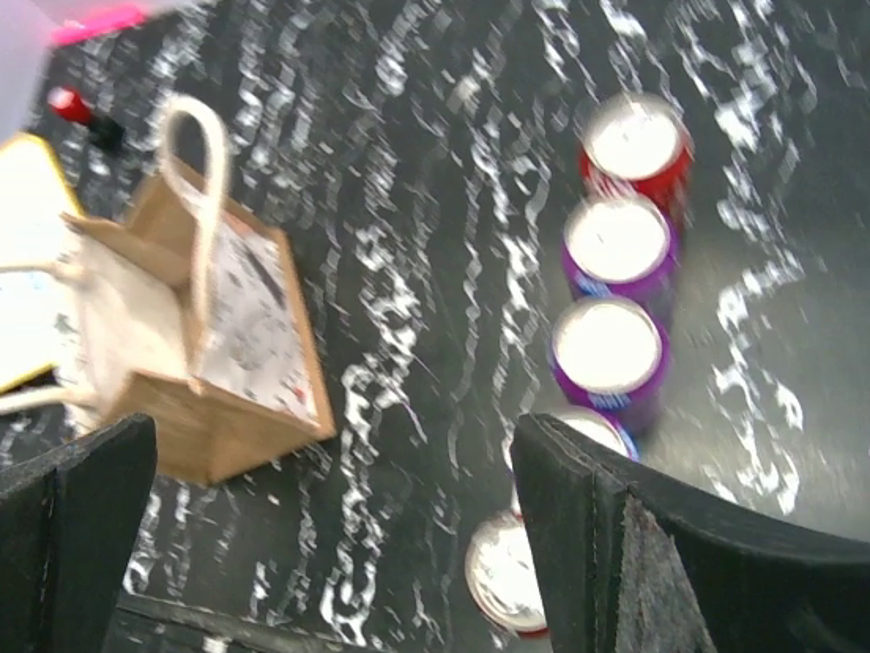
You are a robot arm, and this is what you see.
the depth at the purple aluminium drink can at (x=610, y=357)? Use mm. about 340 mm
How broad is the purple aluminium drink can at (x=610, y=357)? Use mm. about 65 mm
If you measured straight from the purple aluminium drink can at (x=610, y=357) to the tan canvas bag at (x=221, y=313) with a ruler, what would you get? Use mm. about 244 mm
How far does the camera sit from the red aluminium cola can at (x=635, y=142)? Use mm. about 369 mm
